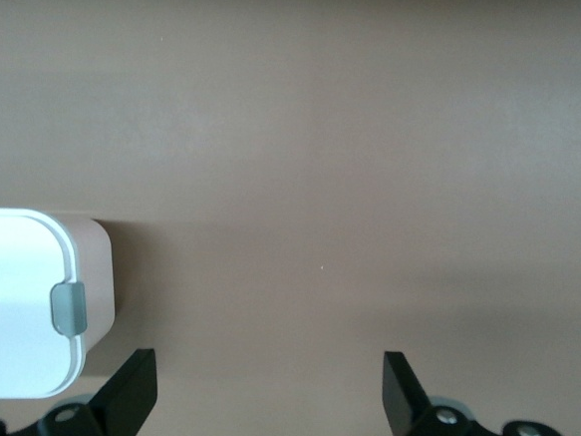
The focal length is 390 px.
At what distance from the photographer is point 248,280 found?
605 mm

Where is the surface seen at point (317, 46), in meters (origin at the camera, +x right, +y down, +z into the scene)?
(0.039, -0.251, 0.564)

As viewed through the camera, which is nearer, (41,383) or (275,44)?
(41,383)

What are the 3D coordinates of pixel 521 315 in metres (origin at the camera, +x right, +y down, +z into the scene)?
(0.360, 0.152, 0.586)

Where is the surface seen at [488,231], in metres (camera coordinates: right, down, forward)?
(0.301, 0.021, 0.576)

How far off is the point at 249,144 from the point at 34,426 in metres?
0.502

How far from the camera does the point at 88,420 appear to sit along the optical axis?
10.5cm

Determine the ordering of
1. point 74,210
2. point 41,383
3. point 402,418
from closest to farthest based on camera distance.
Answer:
point 402,418 → point 41,383 → point 74,210

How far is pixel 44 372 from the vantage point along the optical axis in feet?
1.559

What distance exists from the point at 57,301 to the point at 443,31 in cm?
63.0

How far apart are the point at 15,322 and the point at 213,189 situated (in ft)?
0.991

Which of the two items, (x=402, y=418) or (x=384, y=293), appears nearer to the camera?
(x=402, y=418)

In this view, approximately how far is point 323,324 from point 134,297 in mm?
305

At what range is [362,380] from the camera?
610mm

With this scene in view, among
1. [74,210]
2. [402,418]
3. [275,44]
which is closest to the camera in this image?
[402,418]

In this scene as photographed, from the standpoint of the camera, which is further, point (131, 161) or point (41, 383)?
point (131, 161)

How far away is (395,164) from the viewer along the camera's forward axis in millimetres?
575

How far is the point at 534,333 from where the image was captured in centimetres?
58.7

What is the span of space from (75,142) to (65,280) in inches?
9.51

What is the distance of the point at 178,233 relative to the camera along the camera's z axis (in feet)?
1.982

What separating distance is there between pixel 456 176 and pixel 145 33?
0.510 m

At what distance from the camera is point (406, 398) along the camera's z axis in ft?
0.377

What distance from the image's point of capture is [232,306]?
61.1 cm
